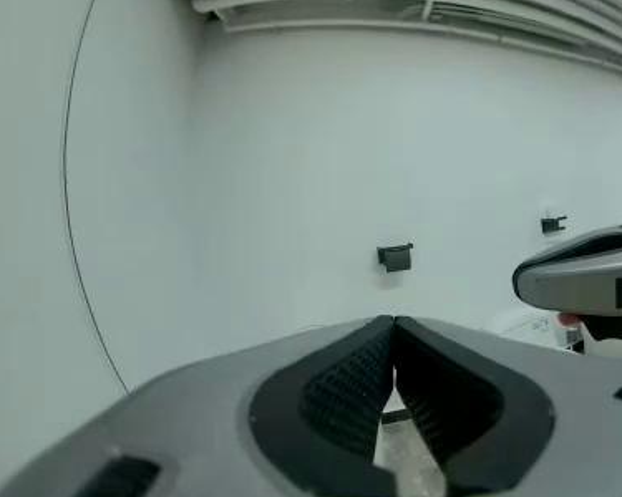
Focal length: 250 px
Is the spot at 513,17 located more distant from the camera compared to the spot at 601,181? no
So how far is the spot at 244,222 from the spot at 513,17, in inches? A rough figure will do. 89 in
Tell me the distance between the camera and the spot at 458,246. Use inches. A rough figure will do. 49 in
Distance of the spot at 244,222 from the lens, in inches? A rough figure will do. 55 in
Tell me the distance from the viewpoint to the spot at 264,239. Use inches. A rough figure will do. 54 in
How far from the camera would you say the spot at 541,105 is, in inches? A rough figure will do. 42 in
